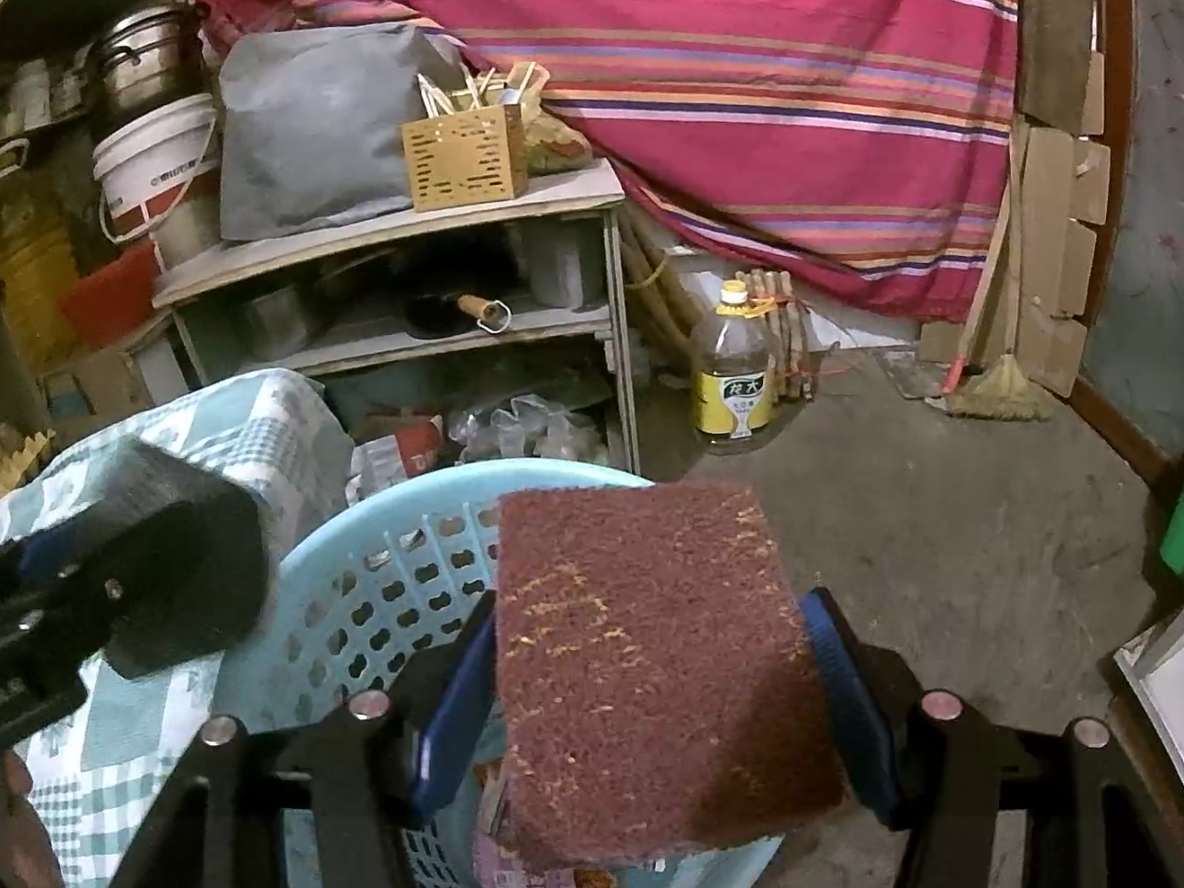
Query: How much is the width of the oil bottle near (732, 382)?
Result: 16 cm.
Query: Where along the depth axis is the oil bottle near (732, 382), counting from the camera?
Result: 102 cm.
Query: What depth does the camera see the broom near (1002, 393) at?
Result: 117 cm.
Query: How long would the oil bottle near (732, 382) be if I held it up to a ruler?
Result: 34 cm.
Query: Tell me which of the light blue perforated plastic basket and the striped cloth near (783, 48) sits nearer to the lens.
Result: The light blue perforated plastic basket.
